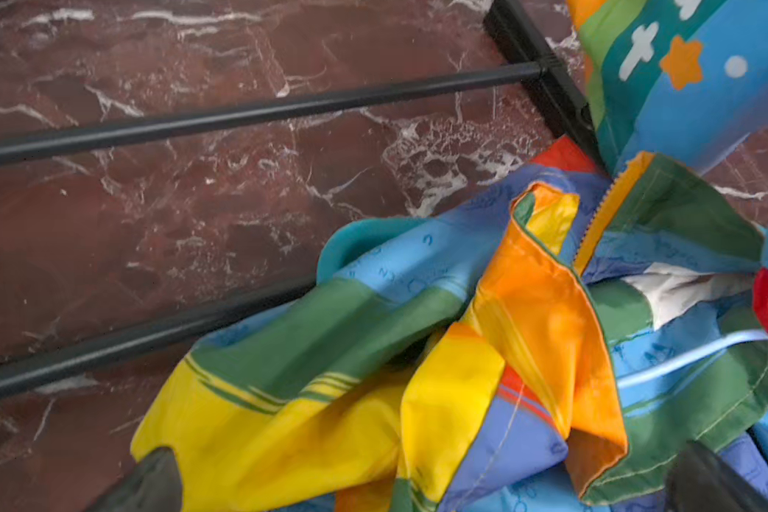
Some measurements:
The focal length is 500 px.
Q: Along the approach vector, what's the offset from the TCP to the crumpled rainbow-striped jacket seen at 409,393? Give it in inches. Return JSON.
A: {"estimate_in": 2.2}
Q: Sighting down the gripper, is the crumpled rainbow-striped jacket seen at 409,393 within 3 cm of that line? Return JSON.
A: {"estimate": false}
